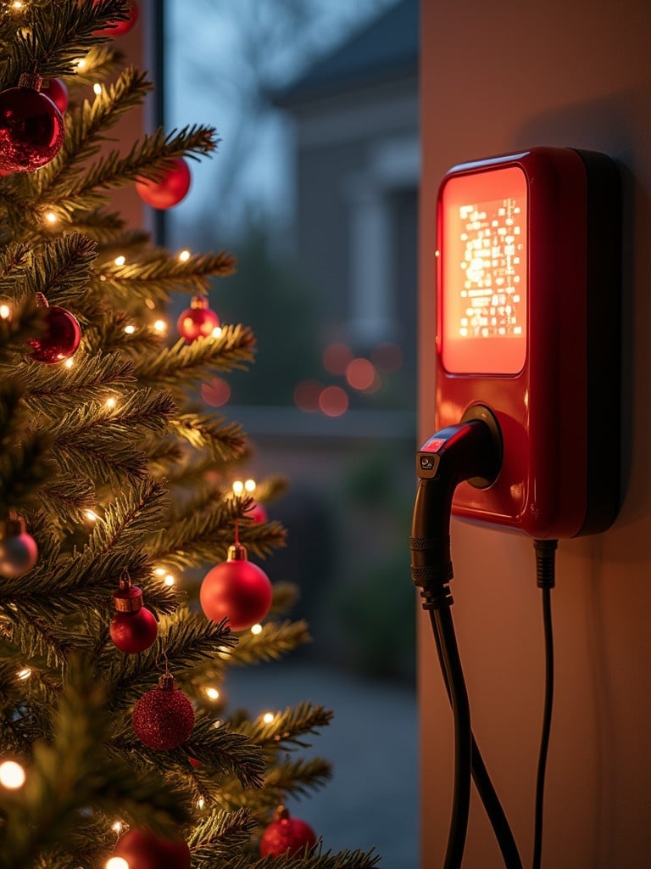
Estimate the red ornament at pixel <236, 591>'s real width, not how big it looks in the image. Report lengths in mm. Around 68 mm across.
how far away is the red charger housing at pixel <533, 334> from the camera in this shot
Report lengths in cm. It's about 122.1 cm away.
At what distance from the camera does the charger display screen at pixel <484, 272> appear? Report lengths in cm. It's about 128.5 cm away.
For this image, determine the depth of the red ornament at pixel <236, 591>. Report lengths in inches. It's 51.1 in away.
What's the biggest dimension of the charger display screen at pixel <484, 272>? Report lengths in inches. around 7.4 in
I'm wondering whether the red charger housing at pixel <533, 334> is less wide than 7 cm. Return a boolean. false
